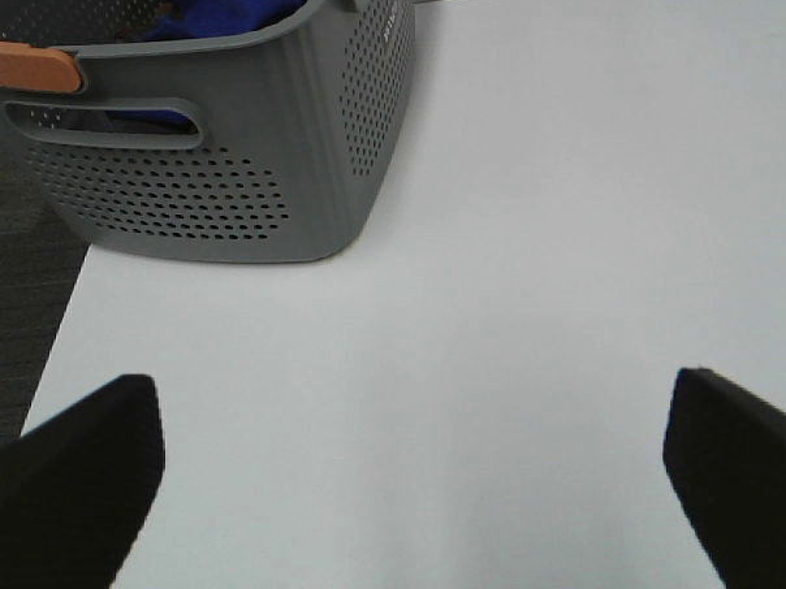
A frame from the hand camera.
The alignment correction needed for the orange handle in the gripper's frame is 19.3 centimeters to the left and 4.1 centimeters up.
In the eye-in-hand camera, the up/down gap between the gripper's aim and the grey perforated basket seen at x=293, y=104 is 2.1 centimeters up.
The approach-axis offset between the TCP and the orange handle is 24.2 centimeters.
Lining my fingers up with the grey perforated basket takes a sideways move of 6.3 centimeters to the left.
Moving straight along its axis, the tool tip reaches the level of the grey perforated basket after 26.0 centimeters.
